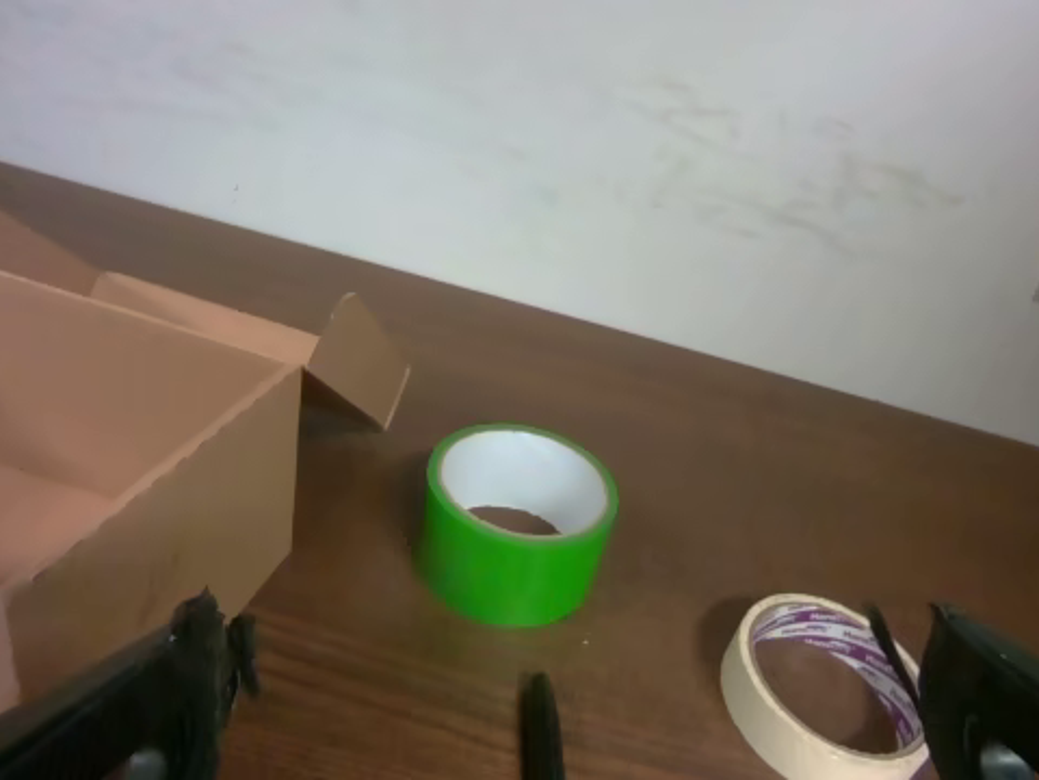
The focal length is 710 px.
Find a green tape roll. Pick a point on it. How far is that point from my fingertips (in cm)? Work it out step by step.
Where the fingertips would meet: pixel (576, 646), depth ≈ 9.5 cm
Green tape roll: pixel (509, 575), depth ≈ 29.5 cm
Forward = object depth - fingertip depth = 29.5 - 9.5 = 20.0 cm
Right of the fingertips ≈ -2.8 cm
Down from the fingertips ≈ 4.3 cm
Distance = sqrt(forward^2 + right^2 + down^2) = sqrt(20.0^2 + (-2.8)^2 + 4.3^2) = 20.6 cm
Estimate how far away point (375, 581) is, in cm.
31.3
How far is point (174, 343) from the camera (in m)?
0.27
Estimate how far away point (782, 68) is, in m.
0.52
